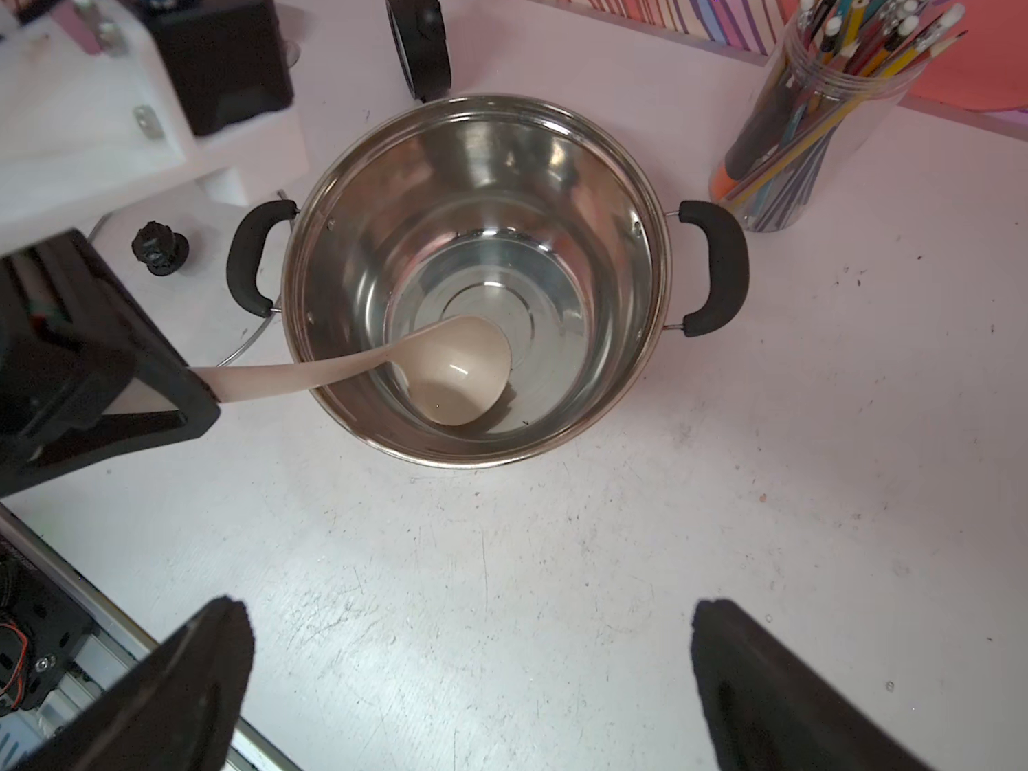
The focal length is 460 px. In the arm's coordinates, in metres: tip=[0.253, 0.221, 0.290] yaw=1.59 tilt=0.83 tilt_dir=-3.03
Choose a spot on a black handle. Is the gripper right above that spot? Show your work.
Black handle: at (728, 251)
Where the gripper would land: (518, 570)
Error right in the image ≈ 0.137 m
Error up in the image ≈ 0.176 m
Image right, in the arm's axes = (cos(yaw), sin(yaw)) = (cos(1.59), sin(1.59)) = (-0.019, 1.000)
Image up, in the arm's axes = (-sin(yaw), cos(yaw)) = (-1.000, -0.019)
Move = error right × image right + error up × image up = 0.137 × (-0.019, 1.000) + 0.176 × (-1.000, -0.019) = (-0.179, 0.134) m
Goal = tip + move = (0.253, 0.221) + (-0.179, 0.134) = (0.074, 0.355) m
Length of the move = √((-0.179)² + 0.134²) = 0.224 m
Lined up (within 0.02 m)? 0.224 ≥ 0.02, so no
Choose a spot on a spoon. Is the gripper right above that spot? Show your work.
Spoon: at (453, 360)
Where the gripper would land: (518, 570)
Error right in the image ≈ -0.047 m
Error up in the image ≈ 0.148 m
Image right, in the arm's axes = (cos(yaw), sin(yaw)) = (cos(1.59), sin(1.59)) = (-0.019, 1.000)
Image up, in the arm's axes = (-sin(yaw), cos(yaw)) = (-1.000, -0.019)
Move = error right × image right + error up × image up = -0.047 × (-0.019, 1.000) + 0.148 × (-1.000, -0.019) = (-0.147, -0.050) m
Goal = tip + move = (0.253, 0.221) + (-0.147, -0.050) = (0.106, 0.171) m
Length of the move = √((-0.147)² + (-0.050)²) = 0.155 m
Lined up (within 0.02 m)? 0.155 ≥ 0.02, so no
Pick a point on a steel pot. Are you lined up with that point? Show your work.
Steel pot: at (490, 211)
Where the gripper would land: (518, 570)
Error right in the image ≈ -0.018 m
Error up in the image ≈ 0.289 m
Image right, in the arm's axes = (cos(yaw), sin(yaw)) = (cos(1.59), sin(1.59)) = (-0.019, 1.000)
Image up, in the arm's axes = (-sin(yaw), cos(yaw)) = (-1.000, -0.019)
Move = error right × image right + error up × image up = -0.018 × (-0.019, 1.000) + 0.289 × (-1.000, -0.019) = (-0.289, -0.023) m
Goal = tip + move = (0.253, 0.221) + (-0.289, -0.023) = (-0.036, 0.198) m
Length of the move = √((-0.289)² + (-0.023)²) = 0.290 m
Lined up (within 0.02 m)? 0.290 ≥ 0.02, so no
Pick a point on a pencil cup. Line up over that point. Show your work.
Pencil cup: at (820, 108)
Where the gripper would land: (518, 570)
Error right in the image ≈ 0.211 m
Error up in the image ≈ 0.272 m
Image right, in the arm's axes = (cos(yaw), sin(yaw)) = (cos(1.59), sin(1.59)) = (-0.019, 1.000)
Image up, in the arm's axes = (-sin(yaw), cos(yaw)) = (-1.000, -0.019)
Move = error right × image right + error up × image up = 0.211 × (-0.019, 1.000) + 0.272 × (-1.000, -0.019) = (-0.276, 0.206) m
Goal = tip + move = (0.253, 0.221) + (-0.276, 0.206) = (-0.023, 0.427) m
Length of the move = √((-0.276)² + 0.206²) = 0.344 m
Already lined up (within 0.02 m)? 0.344 ≥ 0.02, so no
